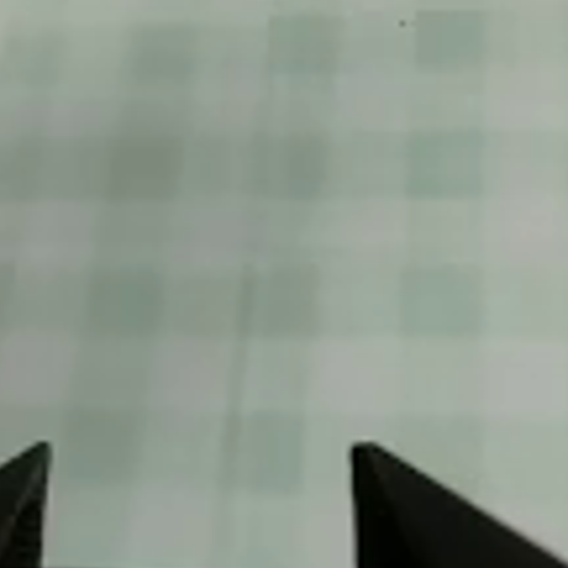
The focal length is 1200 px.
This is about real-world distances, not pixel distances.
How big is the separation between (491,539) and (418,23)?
51.1cm

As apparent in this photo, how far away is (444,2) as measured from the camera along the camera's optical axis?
0.645 metres

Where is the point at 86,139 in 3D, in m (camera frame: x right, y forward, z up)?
(-0.106, 0.639, 0.078)

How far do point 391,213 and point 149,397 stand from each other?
14.8 centimetres

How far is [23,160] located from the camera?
63.9cm

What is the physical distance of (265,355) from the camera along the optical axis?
57.1cm

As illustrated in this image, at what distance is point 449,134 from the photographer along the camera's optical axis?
23.90 inches

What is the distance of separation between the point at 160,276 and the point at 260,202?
6.3 centimetres

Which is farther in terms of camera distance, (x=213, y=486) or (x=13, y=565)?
(x=213, y=486)

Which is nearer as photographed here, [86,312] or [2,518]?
[2,518]

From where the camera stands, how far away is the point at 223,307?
585 mm

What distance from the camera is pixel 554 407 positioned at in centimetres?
54.0

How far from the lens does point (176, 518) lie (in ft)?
1.776

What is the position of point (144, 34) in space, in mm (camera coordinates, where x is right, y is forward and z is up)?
(-78, 663, 139)

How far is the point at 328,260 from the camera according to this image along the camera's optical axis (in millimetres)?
589

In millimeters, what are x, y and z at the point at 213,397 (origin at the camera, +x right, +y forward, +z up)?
(-33, 566, -53)

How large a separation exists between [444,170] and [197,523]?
209mm

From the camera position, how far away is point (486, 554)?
5.99 inches

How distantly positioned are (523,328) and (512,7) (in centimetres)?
18.4

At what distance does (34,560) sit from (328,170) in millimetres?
445

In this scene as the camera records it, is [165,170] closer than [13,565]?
No
